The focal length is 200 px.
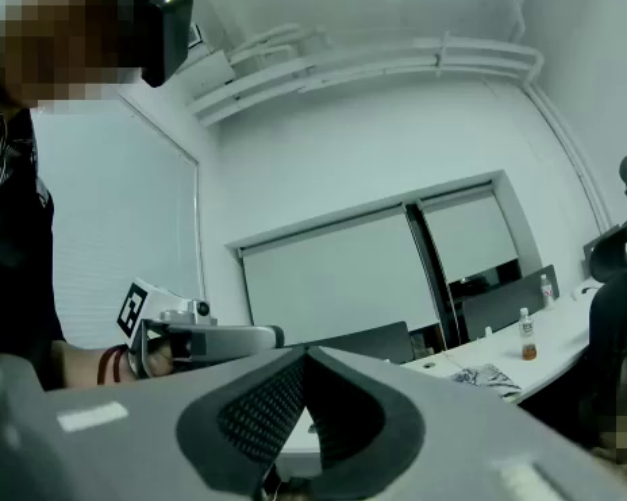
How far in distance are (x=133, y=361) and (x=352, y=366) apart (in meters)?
0.203

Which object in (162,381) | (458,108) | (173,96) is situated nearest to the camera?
(162,381)

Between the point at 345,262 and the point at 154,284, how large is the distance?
1.128 m

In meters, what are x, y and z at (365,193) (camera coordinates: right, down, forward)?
(0.344, -0.376, 1.299)

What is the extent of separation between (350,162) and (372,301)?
3.203 feet

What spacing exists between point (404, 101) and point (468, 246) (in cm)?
128.1

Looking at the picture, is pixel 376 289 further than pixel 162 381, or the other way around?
pixel 376 289

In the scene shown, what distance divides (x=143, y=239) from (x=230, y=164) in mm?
1049

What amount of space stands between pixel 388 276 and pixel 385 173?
0.699 metres

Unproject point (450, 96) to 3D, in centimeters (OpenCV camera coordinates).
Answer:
(121.8, -136.2, 135.0)

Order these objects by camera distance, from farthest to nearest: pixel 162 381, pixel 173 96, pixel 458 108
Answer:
pixel 458 108 > pixel 173 96 > pixel 162 381

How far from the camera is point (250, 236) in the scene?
1.402 metres

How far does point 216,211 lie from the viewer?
4.715ft

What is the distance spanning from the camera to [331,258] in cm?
141.0

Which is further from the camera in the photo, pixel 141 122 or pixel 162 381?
pixel 141 122

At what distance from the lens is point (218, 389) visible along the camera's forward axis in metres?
0.064

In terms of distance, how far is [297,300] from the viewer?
1394 millimetres

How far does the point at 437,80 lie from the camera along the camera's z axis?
55.66 inches

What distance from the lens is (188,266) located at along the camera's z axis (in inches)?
41.64

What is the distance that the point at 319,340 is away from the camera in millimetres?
1153

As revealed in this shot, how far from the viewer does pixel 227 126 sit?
172.6 cm

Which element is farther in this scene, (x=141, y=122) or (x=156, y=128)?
(x=156, y=128)

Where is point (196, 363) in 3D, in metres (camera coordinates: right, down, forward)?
(-0.097, 0.095, 0.142)
